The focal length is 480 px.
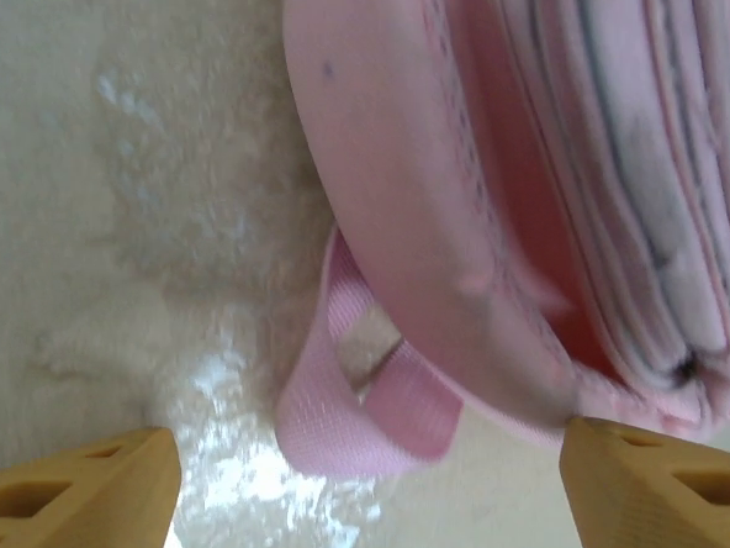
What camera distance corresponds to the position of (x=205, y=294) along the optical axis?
10.1cm

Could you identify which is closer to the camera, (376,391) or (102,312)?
(102,312)

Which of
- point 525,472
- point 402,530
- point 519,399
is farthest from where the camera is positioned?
point 525,472

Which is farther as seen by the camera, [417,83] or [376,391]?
[376,391]

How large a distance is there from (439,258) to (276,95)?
5.3 cm

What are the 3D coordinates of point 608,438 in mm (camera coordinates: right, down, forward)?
(41, 28, 80)

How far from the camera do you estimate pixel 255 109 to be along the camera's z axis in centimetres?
10.0

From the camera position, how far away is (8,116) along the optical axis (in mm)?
79

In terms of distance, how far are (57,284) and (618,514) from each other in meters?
0.103

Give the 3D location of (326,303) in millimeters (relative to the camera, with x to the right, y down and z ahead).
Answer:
(-9, 7, 112)

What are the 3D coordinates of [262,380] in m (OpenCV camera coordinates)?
(-0.024, 0.024, 0.111)

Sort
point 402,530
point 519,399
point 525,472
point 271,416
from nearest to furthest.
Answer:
point 519,399 → point 271,416 → point 402,530 → point 525,472

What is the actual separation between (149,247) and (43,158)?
23mm

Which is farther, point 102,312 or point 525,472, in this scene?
point 525,472

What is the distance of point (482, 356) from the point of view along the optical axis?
85 millimetres

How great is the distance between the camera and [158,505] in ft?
0.286

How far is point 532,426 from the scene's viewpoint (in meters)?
0.096

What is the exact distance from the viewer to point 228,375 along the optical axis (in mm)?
106

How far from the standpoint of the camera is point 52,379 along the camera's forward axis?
89mm

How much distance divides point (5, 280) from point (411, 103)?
7.5 centimetres

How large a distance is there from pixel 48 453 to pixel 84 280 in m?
0.034

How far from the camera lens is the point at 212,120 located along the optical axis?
9.6 centimetres

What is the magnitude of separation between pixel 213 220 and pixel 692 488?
0.313 ft
